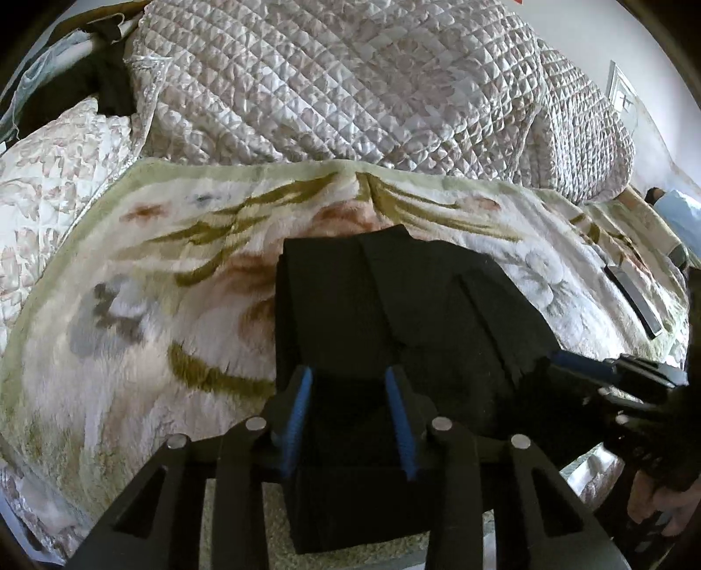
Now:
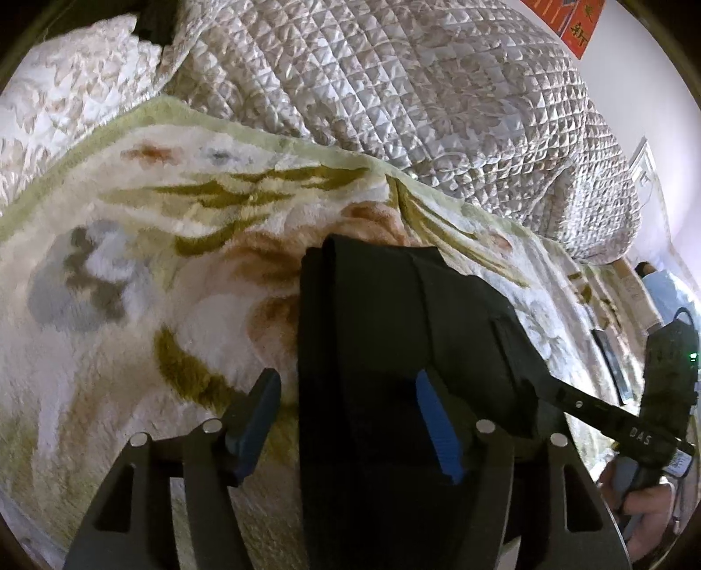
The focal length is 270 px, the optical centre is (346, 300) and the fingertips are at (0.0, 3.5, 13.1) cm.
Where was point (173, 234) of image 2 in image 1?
[173, 272]
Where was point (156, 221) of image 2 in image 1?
[158, 265]
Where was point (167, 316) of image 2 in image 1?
[176, 333]
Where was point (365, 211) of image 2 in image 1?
[332, 212]
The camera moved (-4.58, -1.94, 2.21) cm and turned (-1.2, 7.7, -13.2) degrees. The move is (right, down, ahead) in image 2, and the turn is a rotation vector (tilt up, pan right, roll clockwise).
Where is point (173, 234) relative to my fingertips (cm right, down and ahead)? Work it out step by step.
Match in image 1: (173, 272)
Lens distortion: too large to triangulate
Depth by eye: about 15.4 cm
Right of the camera: about -11.9 cm
Down from the camera: about -4.5 cm
Offset = (right, down, depth) - fingertips = (-11.9, -4.5, 15.4) - (0.0, 3.5, 13.1) = (-11.9, -8.0, 2.3) cm
Between the fingers? no
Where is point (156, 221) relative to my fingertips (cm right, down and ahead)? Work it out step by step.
Match in image 1: (158, 265)
Lens distortion: too large to triangulate
Depth by eye: about 15.1 cm
Right of the camera: about -13.5 cm
Down from the camera: about -5.7 cm
Offset = (right, down, depth) - fingertips = (-13.5, -5.7, 15.1) - (0.0, 3.5, 13.1) = (-13.5, -9.2, 2.0) cm
Between the fingers? no
